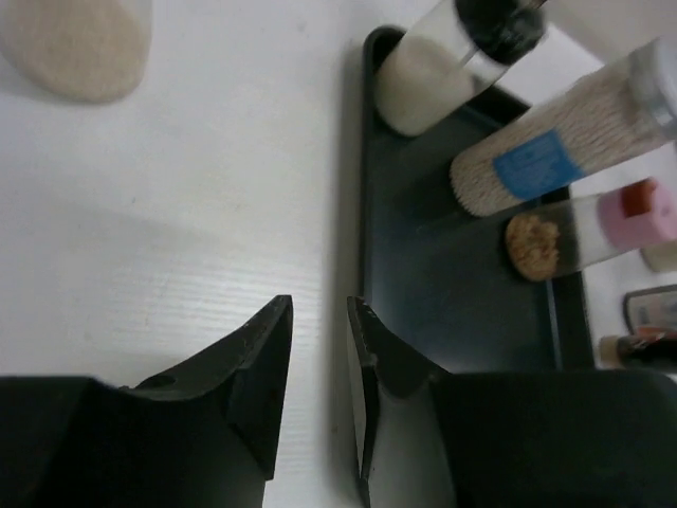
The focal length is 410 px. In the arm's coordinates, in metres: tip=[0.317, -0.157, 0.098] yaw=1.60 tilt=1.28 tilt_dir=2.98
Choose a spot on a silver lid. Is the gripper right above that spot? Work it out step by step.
Silver lid: pixel (654, 60)
Going straight down, the gripper lands at: (237, 337)
Gap right in the image ~ 0.162 m
Gap up in the image ~ 0.137 m
Image right, in the arm's axes = (cos(yaw), sin(yaw)) = (cos(1.60), sin(1.60)) = (-0.029, 1.000)
Image up, in the arm's axes = (-sin(yaw), cos(yaw)) = (-1.000, -0.029)
Move = gap right * image right + gap up * image up = 0.162 * (-0.029, 1.000) + 0.137 * (-1.000, -0.029) = (-0.142, 0.158) m
New position = tip + move = (0.317, -0.157) + (-0.142, 0.158) = (0.175, 0.001) m
Distance to move = sqrt((-0.142)**2 + 0.158**2) = 0.212 m
Lined up (within 0.02 m)? 0.212 >= 0.02, so no
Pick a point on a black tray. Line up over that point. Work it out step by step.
Black tray: pixel (442, 285)
Going straight down, the gripper lands at: (237, 337)
Gap right in the image ~ 0.151 m
Gap up in the image ~ 0.050 m
Image right, in the arm's axes = (cos(yaw), sin(yaw)) = (cos(1.60), sin(1.60)) = (-0.029, 1.000)
Image up, in the arm's axes = (-sin(yaw), cos(yaw)) = (-1.000, -0.029)
Move = gap right * image right + gap up * image up = 0.151 * (-0.029, 1.000) + 0.050 * (-1.000, -0.029) = (-0.054, 0.150) m
New position = tip + move = (0.317, -0.157) + (-0.054, 0.150) = (0.263, -0.007) m
Distance to move = sqrt((-0.054)**2 + 0.150**2) = 0.159 m
Lined up before moving (within 0.02 m)? 0.159 >= 0.02, so no
